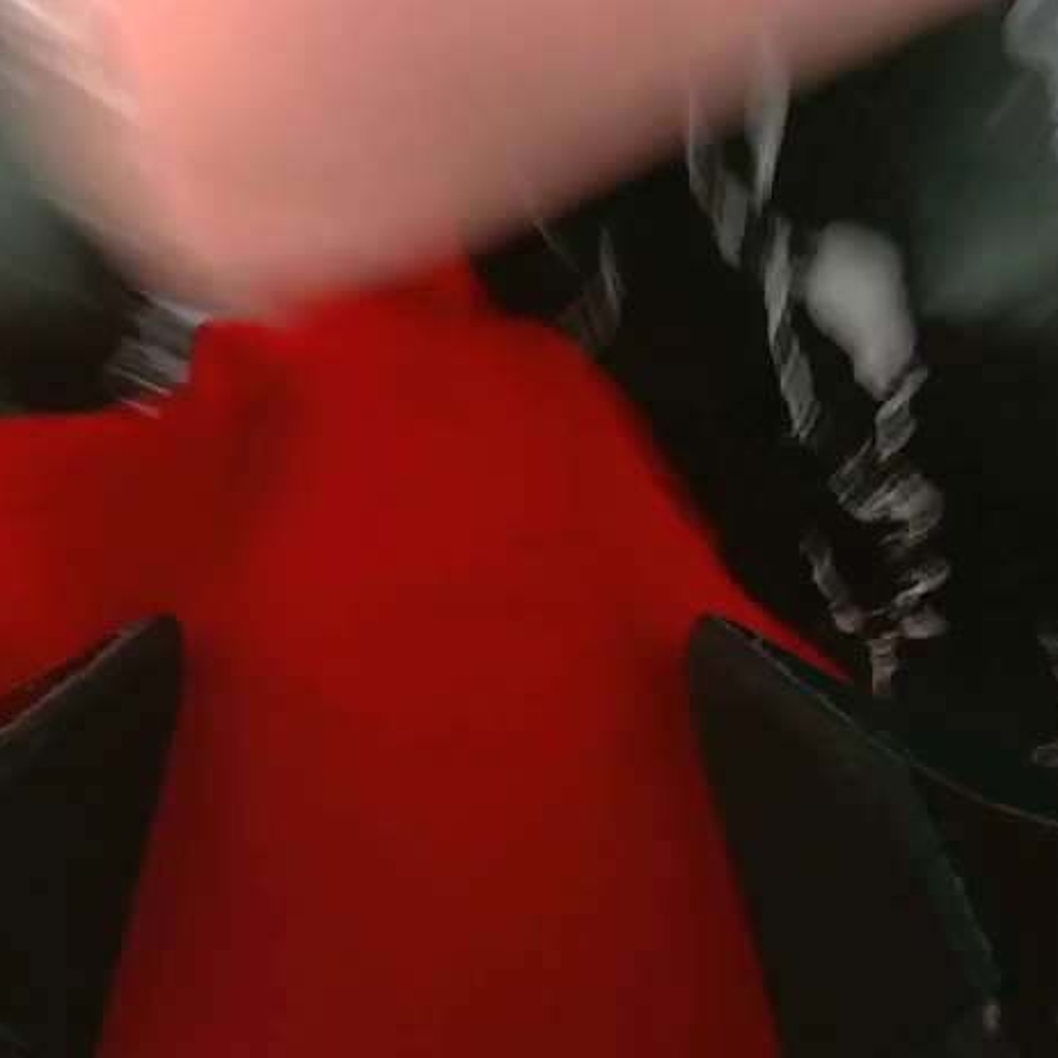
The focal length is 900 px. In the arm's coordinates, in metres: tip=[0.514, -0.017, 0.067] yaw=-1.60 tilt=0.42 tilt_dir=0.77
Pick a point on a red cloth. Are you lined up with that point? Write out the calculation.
Red cloth: at (440, 843)
Going straight down, the gripper lands at: (440, 619)
Offset right in the image: about 0.009 m
Offset up in the image: about -0.015 m
Image right, in the arm's axes = (cos(yaw), sin(yaw)) = (cos(-1.60), sin(-1.60)) = (-0.029, -1.000)
Image up, in the arm's axes = (-sin(yaw), cos(yaw)) = (1.000, -0.029)
Move = offset right * image right + offset up * image up = 0.009 * (-0.029, -1.000) + (-0.015) * (1.000, -0.029) = (-0.015, -0.009) m
Goal = tip + move = (0.514, -0.017) + (-0.015, -0.009) = (0.499, -0.026) m
Length of the move = sqrt((-0.015)^2 + (-0.009)^2) = 0.017 m
Lined up (within 0.02 m)? 0.017 < 0.02, so yes
